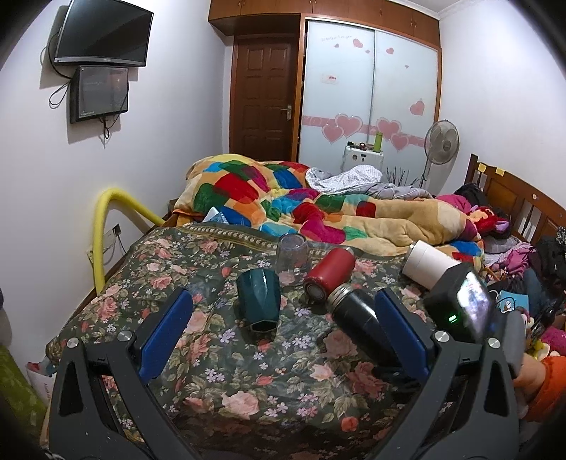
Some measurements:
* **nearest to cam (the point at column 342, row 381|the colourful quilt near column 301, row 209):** the point at column 342, row 381
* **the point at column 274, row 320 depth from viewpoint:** 0.301 m
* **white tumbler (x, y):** column 429, row 266
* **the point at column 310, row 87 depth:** 1.850 m
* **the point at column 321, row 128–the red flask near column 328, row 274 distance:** 2.035 m
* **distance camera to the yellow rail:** 0.870 m
